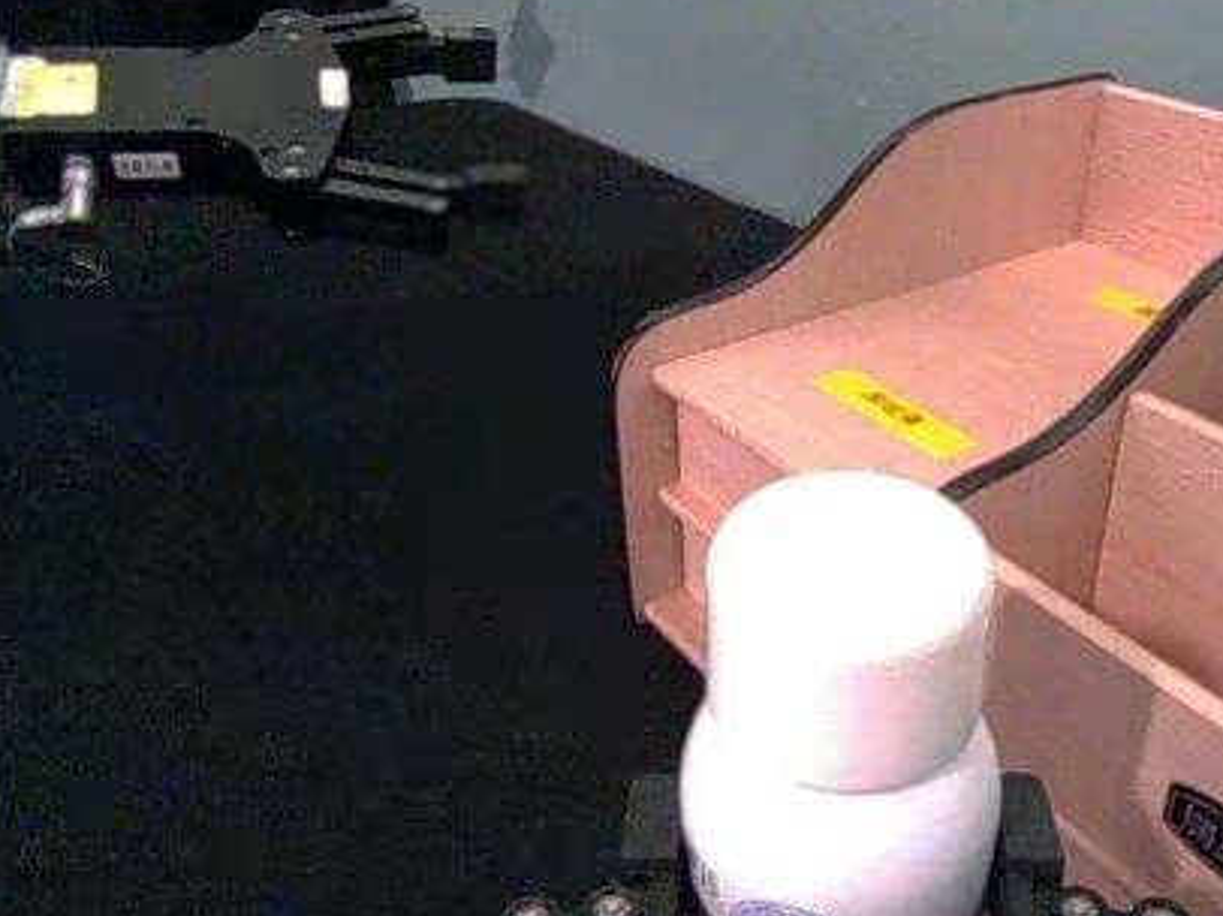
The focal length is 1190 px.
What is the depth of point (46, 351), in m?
0.51
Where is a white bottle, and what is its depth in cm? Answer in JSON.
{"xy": [838, 760], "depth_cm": 12.9}
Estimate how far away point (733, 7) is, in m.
0.64
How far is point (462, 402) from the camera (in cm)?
47.9
